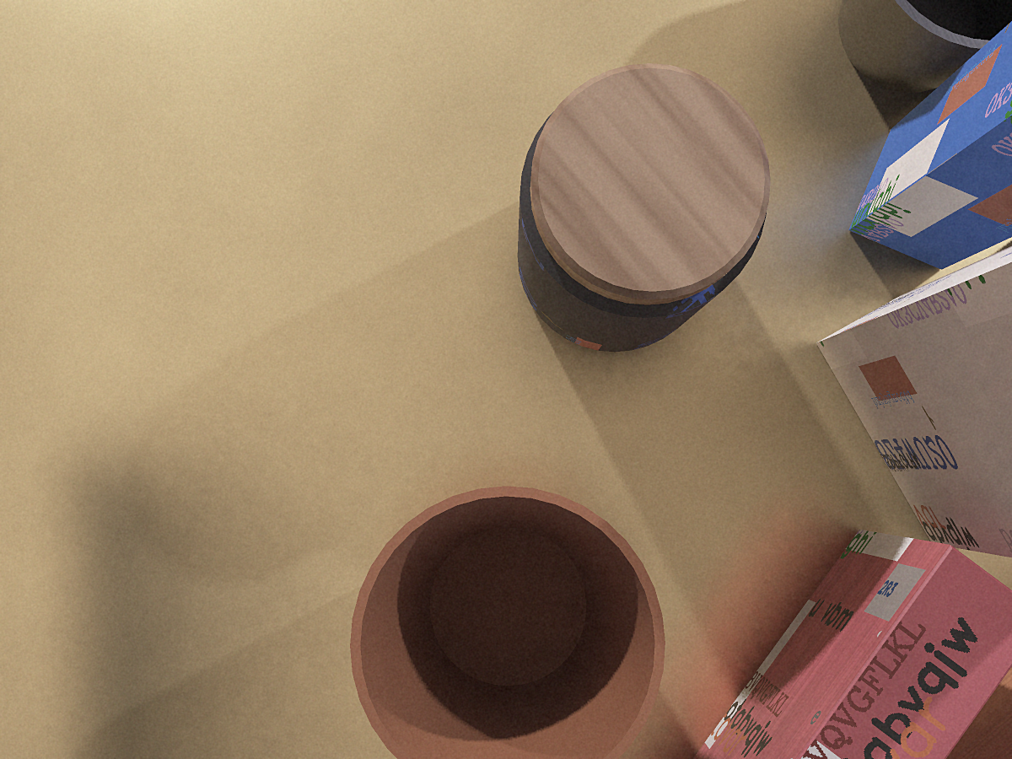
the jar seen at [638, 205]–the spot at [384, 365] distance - 159 millimeters
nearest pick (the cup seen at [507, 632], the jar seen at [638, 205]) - The jar
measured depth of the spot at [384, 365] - 477 millimeters
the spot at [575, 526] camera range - 394 millimeters
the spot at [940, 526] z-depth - 449 millimeters
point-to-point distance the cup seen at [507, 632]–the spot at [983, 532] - 171 millimeters
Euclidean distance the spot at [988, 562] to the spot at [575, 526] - 178 millimeters
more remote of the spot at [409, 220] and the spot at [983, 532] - The spot at [409, 220]
